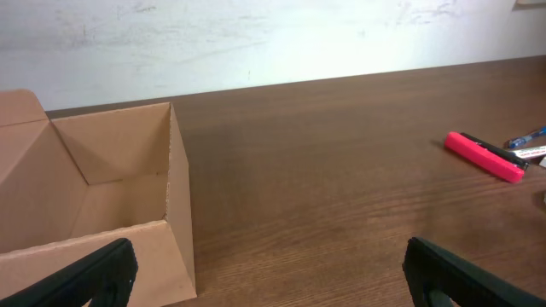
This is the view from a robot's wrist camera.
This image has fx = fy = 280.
### Figure out whether the glossy red stapler at x=493, y=159 lies left or right of the hand.
Right.

### how far do I still have to push forward to be even with the glossy red stapler at x=493, y=159
Use meters.
About 0.263 m.

